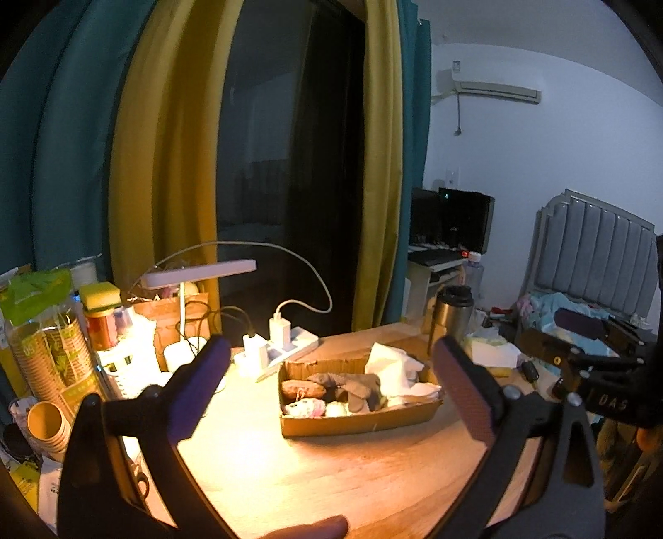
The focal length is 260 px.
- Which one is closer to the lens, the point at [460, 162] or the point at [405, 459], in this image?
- The point at [405, 459].
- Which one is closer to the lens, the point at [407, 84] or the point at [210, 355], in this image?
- The point at [210, 355].
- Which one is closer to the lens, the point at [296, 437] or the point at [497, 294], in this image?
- The point at [296, 437].
